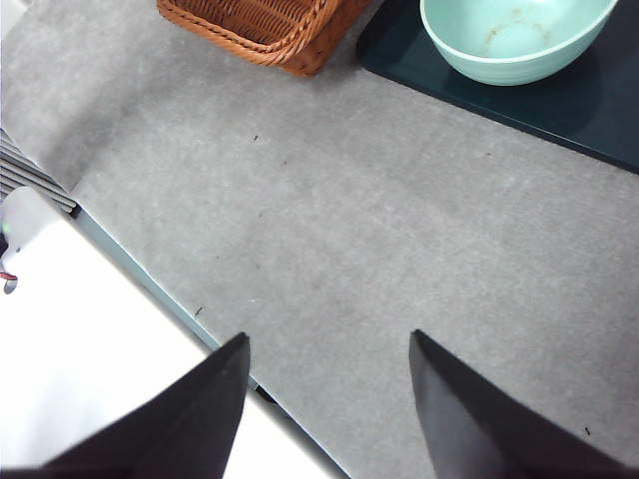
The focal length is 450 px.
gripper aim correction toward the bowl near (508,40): 13 centimetres right; 9 centimetres up
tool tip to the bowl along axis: 26 centimetres
